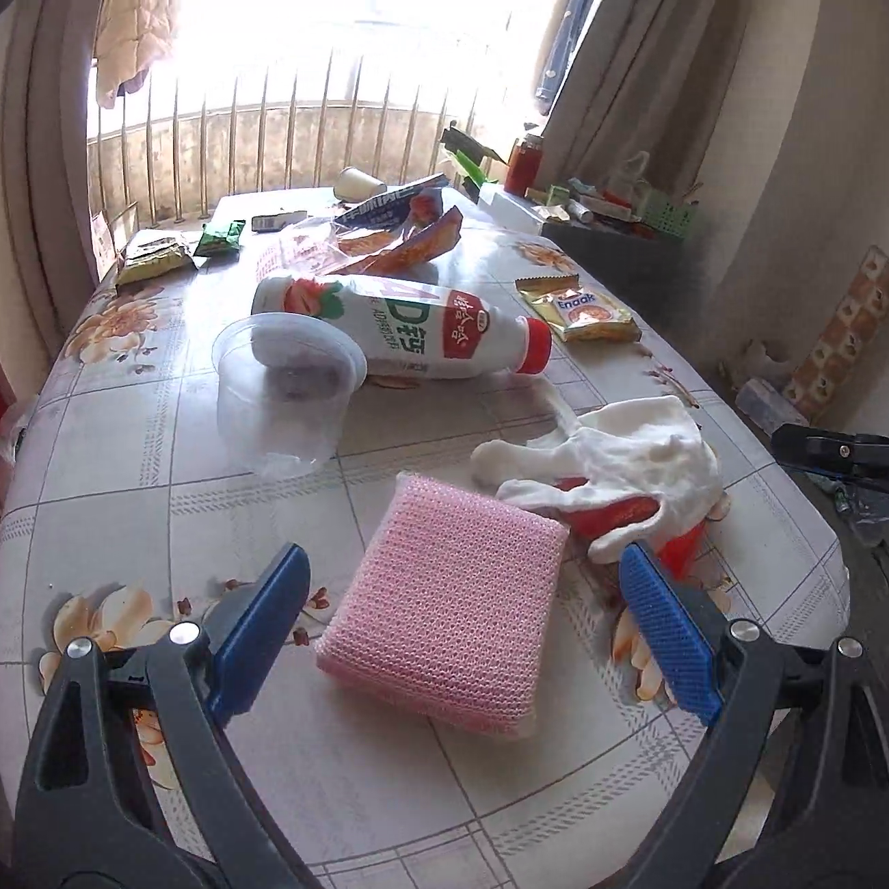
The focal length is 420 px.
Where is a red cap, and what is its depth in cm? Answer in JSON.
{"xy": [537, 353], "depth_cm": 27.7}
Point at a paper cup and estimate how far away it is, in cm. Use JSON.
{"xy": [355, 187], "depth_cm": 64.1}
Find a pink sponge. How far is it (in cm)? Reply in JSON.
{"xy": [438, 625], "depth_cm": 14.1}
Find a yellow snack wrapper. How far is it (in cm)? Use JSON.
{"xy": [579, 313], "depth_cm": 37.7}
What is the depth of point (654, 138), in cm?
102.1
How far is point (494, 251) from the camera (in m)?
0.478
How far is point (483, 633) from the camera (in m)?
0.142
